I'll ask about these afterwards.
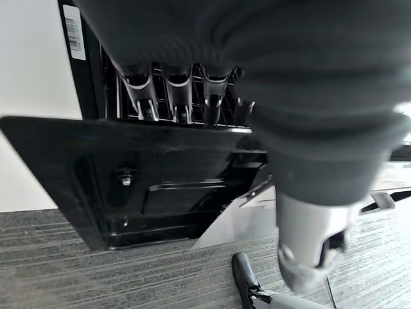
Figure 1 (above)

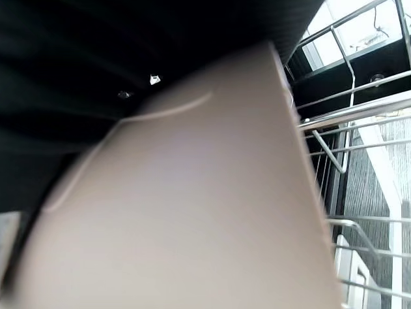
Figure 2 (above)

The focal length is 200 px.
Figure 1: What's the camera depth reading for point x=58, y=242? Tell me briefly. Roughly 23.1 inches from the viewpoint.
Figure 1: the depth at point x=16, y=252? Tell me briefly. Approximately 21.4 inches.
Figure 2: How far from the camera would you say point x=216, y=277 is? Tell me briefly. That's 1.4 inches.
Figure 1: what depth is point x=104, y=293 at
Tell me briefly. I'd estimate 23.0 inches.
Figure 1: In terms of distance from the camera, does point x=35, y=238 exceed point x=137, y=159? Yes.
